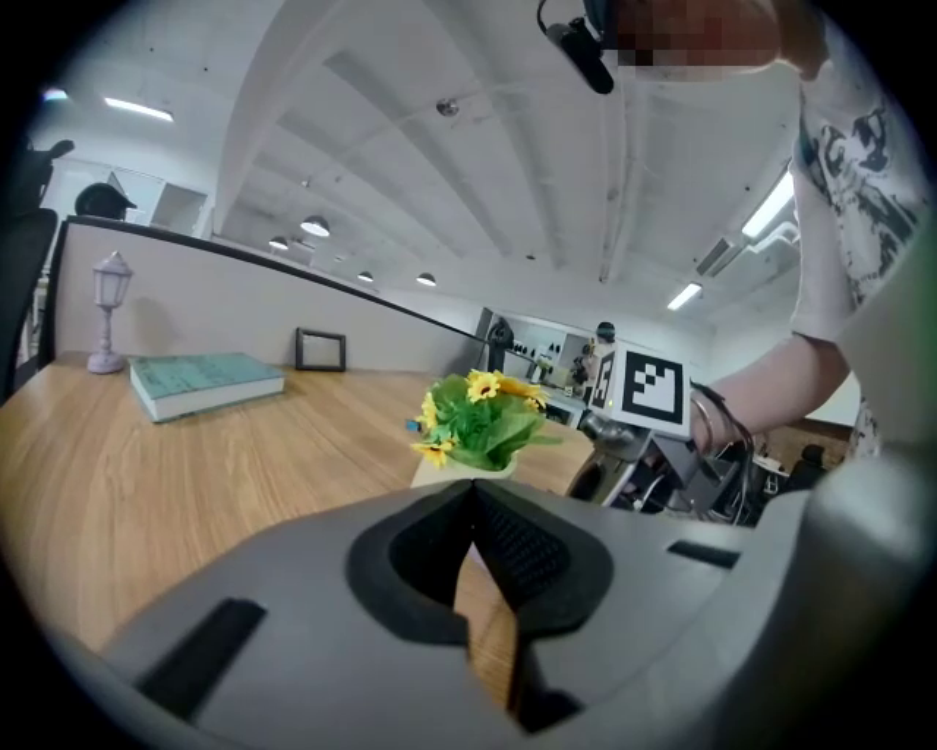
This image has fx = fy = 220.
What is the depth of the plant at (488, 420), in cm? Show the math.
True span ≈ 12.1 cm
Opposite edges: (419, 416), (542, 424)
Span in pixels = sqrt((542 - 419)^2 + (424 - 416)^2) = 123 px
Distance from the camera = focal length * true span / span in pixels = 220 * 12.1 / 123 = 21.6 cm
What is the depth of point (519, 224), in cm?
390.6
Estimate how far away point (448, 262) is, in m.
6.059
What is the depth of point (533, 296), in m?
5.419
